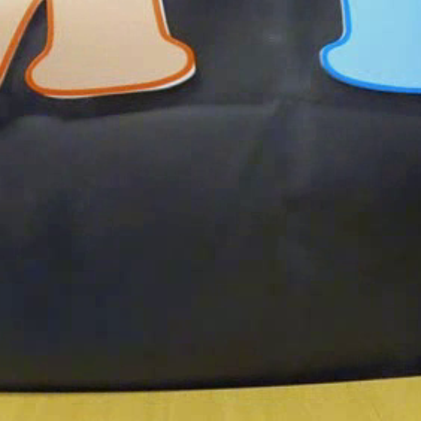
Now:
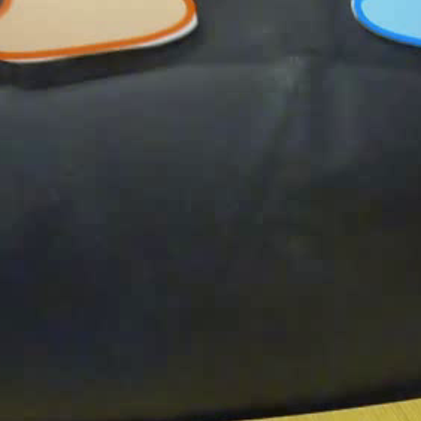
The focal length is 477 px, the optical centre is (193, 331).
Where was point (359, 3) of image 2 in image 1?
[326, 53]
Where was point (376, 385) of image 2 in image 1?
[331, 367]
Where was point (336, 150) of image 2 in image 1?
[300, 176]
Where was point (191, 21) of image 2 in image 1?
[191, 70]
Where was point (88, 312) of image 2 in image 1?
[100, 296]
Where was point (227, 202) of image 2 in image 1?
[212, 215]
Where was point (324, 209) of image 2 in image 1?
[288, 223]
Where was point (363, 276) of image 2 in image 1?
[319, 277]
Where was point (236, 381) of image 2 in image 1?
[214, 356]
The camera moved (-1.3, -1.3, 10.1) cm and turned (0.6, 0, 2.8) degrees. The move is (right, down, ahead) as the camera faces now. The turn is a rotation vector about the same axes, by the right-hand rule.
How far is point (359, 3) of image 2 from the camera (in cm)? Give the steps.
In image 1: (326, 53)
Lens distortion: too large to triangulate
Depth by eye: about 25.9 cm
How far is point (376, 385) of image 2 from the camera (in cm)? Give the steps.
In image 1: (331, 367)
Lens distortion: too large to triangulate
Depth by eye: about 40.7 cm
